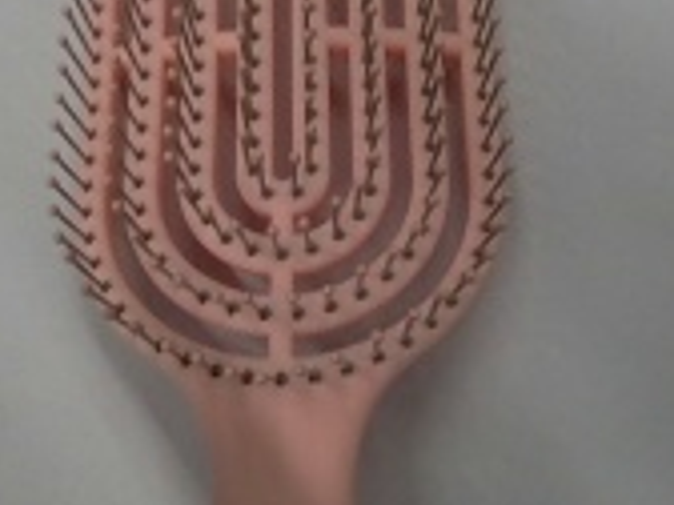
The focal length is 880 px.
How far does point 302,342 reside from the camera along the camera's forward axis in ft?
0.422

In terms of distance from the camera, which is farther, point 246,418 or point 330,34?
point 330,34

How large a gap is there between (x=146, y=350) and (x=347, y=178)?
0.137 ft

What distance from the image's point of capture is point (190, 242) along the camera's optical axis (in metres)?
0.138

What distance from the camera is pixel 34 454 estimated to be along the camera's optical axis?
5.60 inches

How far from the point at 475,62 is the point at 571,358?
0.171 ft

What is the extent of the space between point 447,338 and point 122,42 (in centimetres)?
7.6

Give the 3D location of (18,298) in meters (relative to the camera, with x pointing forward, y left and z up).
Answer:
(0.148, 0.055, -0.008)

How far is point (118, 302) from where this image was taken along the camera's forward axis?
0.133 metres

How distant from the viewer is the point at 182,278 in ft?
0.433

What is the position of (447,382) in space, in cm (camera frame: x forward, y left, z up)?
(14.4, -1.8, -2.1)

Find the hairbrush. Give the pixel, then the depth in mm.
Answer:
(286, 142), 142 mm

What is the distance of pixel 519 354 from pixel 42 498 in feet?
0.268

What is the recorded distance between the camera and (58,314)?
0.147 m

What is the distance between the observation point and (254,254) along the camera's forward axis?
0.436 ft

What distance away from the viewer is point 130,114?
0.480ft
